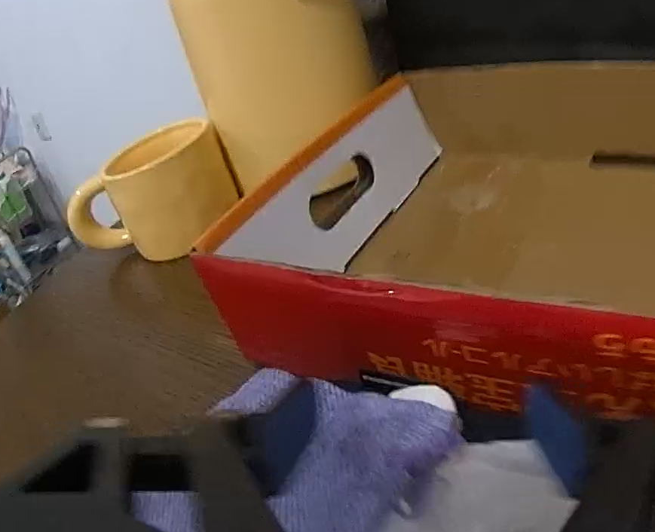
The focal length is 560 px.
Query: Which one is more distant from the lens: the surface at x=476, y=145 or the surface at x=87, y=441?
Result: surface at x=476, y=145
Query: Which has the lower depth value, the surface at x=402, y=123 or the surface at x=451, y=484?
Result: surface at x=451, y=484
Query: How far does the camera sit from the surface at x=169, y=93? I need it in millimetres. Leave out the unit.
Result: 945
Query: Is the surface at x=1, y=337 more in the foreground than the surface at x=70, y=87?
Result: yes
